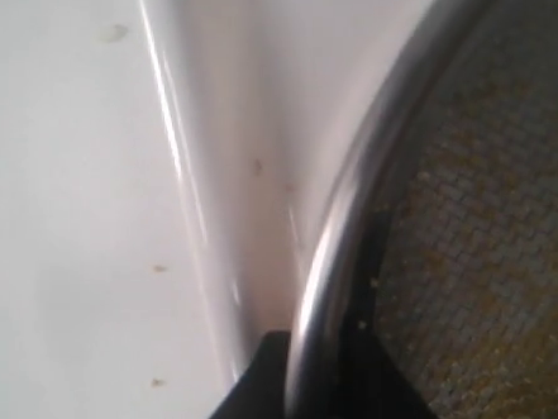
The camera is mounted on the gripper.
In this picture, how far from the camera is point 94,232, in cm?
Point 94,232 sits about 13.2 centimetres away.
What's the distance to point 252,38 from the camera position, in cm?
The depth is 12.1 centimetres.
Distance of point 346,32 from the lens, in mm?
Looks like 121 millimetres.
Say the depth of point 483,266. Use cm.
Maybe 12.1 centimetres.
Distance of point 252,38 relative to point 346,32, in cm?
Best guess: 1.8 centimetres.
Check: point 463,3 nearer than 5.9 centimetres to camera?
no
